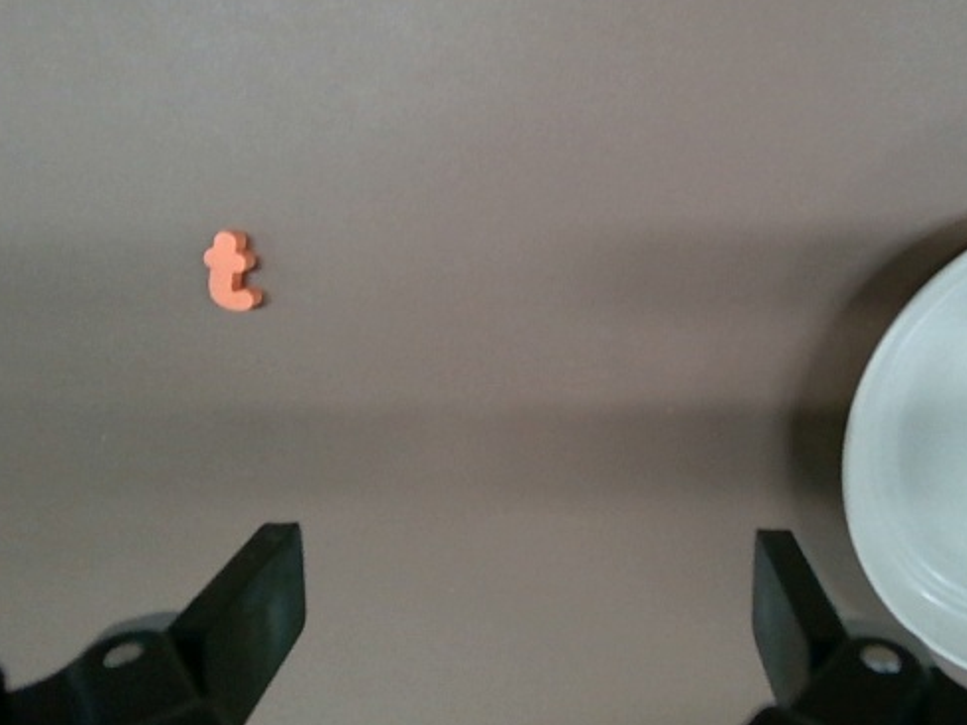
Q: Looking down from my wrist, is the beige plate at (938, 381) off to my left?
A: No.
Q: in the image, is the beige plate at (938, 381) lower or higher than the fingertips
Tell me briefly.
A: The beige plate at (938, 381) is higher in the image.
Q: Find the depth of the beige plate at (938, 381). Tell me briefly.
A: In camera coordinates, the beige plate at (938, 381) has a depth of 299 mm.
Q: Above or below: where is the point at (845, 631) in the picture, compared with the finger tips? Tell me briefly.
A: The point at (845, 631) appears below the finger tips in the picture.
